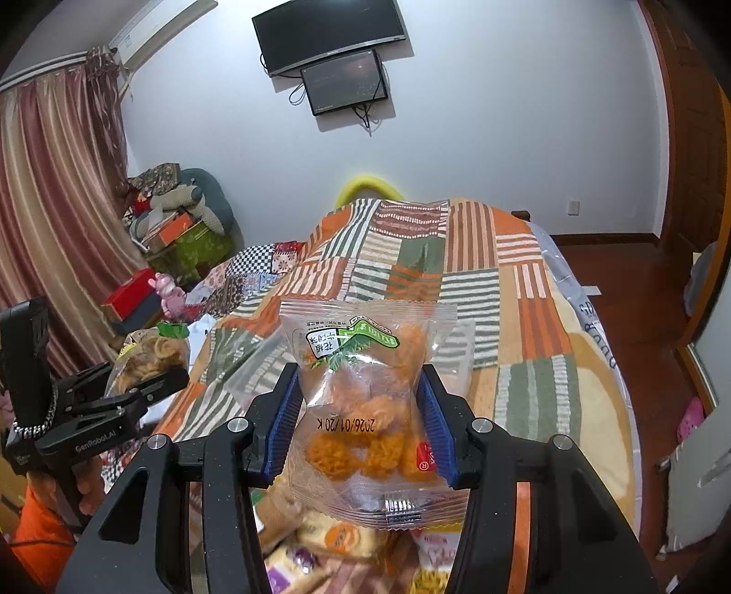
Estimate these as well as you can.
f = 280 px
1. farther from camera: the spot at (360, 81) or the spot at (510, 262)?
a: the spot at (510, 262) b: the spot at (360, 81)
b
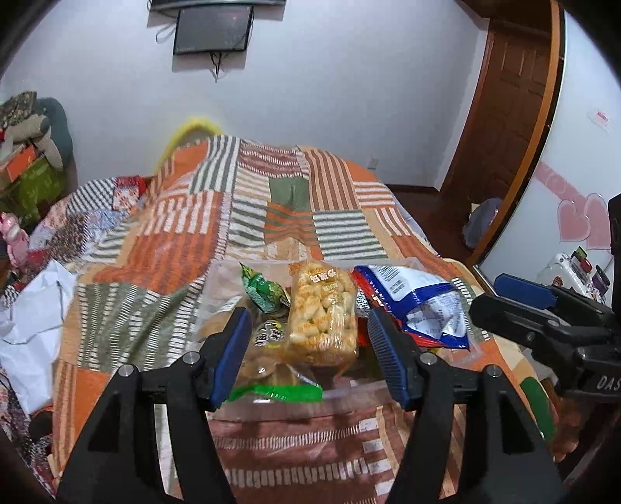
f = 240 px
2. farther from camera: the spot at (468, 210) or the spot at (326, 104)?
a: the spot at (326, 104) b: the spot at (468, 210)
b
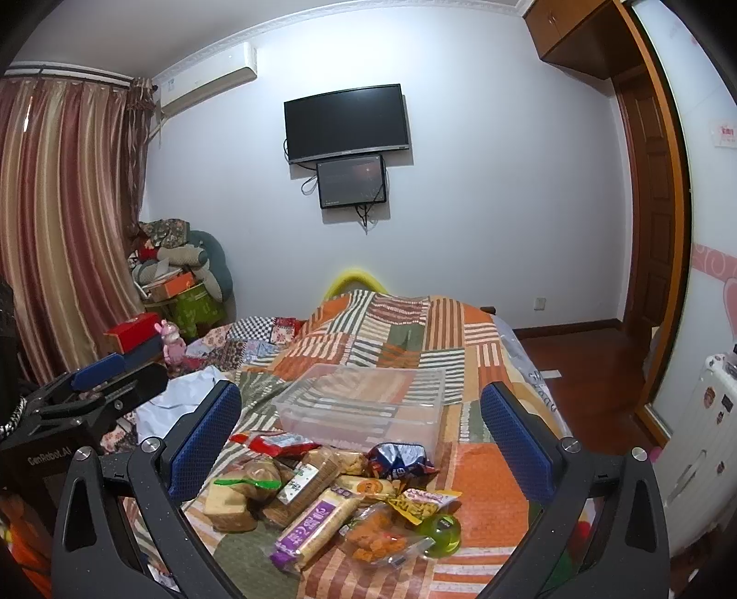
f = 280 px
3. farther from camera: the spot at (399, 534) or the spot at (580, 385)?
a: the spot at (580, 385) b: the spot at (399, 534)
a
